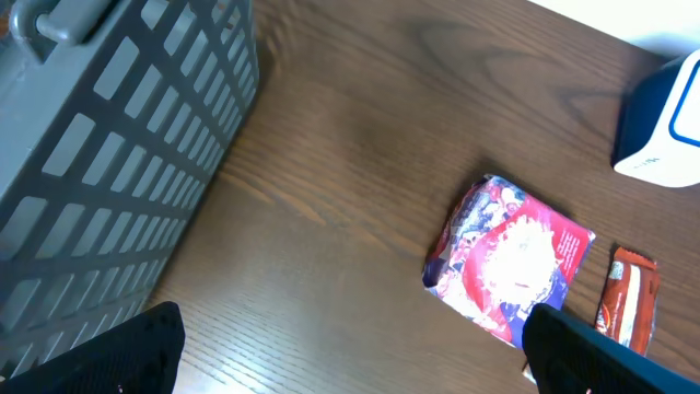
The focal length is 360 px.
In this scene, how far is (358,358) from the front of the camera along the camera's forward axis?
36.2 centimetres

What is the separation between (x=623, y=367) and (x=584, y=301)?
0.396 m

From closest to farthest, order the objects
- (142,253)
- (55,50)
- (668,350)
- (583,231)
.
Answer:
(55,50)
(142,253)
(583,231)
(668,350)

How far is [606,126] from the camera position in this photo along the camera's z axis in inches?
16.66

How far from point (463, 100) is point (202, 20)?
0.298 m

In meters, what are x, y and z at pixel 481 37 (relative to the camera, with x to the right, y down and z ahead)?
(0.157, -0.194, 0.428)

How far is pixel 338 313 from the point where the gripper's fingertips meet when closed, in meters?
0.285

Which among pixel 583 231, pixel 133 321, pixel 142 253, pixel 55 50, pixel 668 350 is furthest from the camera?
pixel 668 350

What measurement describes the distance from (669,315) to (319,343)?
390 mm

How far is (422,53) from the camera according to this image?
16.48 inches

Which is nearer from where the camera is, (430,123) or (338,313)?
(338,313)

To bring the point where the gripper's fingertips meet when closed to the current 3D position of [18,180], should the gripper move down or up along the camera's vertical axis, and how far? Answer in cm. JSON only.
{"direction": "up", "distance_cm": 4.0}

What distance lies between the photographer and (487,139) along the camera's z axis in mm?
408

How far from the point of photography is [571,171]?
1.347 ft

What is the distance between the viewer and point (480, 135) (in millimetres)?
408

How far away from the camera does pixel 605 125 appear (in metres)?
0.423

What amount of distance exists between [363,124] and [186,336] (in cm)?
28.8

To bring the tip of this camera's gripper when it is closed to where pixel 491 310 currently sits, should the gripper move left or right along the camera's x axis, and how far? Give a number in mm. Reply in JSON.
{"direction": "right", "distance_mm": 128}

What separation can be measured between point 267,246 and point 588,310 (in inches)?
14.06

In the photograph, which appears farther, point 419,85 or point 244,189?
point 419,85

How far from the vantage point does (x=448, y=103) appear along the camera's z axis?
1.350ft

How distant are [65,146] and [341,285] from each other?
0.897 ft

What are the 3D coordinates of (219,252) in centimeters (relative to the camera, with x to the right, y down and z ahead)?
(-13.7, 5.6, 36.6)

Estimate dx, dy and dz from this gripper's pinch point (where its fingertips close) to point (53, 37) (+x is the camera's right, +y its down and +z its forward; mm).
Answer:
(-113, -95, 39)

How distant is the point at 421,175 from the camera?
39.6cm

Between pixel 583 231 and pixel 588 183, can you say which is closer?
pixel 583 231

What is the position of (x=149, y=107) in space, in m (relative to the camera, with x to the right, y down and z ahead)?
(-0.114, -0.050, 0.197)
